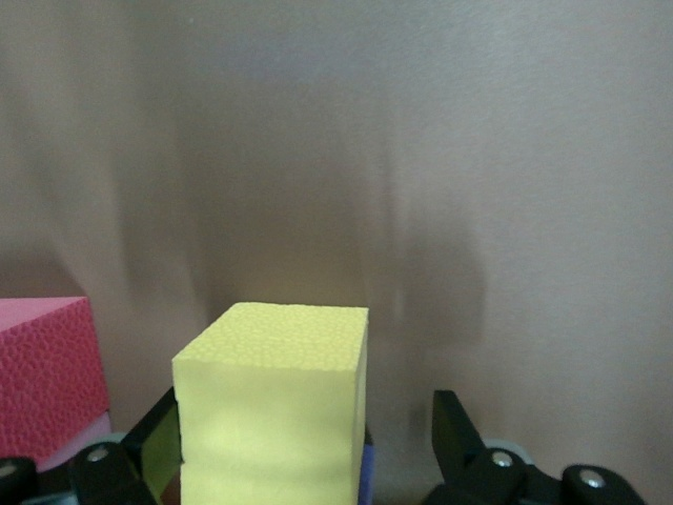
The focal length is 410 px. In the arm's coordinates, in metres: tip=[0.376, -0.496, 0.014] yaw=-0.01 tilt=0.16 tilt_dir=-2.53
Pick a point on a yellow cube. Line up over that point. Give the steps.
Yellow cube: at (274, 411)
Where the gripper would land: (314, 411)
Offset right in the image: about -0.005 m
Offset up in the image: about 0.020 m
Image right, in the arm's axes = (cos(yaw), sin(yaw)) = (cos(-0.01), sin(-0.01)) = (1.000, -0.010)
Image up, in the arm's axes = (-sin(yaw), cos(yaw)) = (0.010, 1.000)
Move = offset right * image right + offset up * image up = -0.005 * (1.000, -0.010) + 0.020 * (0.010, 1.000) = (-0.005, 0.020) m
New position = tip + move = (0.376, -0.496) + (-0.005, 0.020) = (0.371, -0.476) m
Distance to move = sqrt((-0.005)^2 + 0.020^2) = 0.021 m
Already lined up (within 0.02 m)? 0.021 >= 0.02, so no
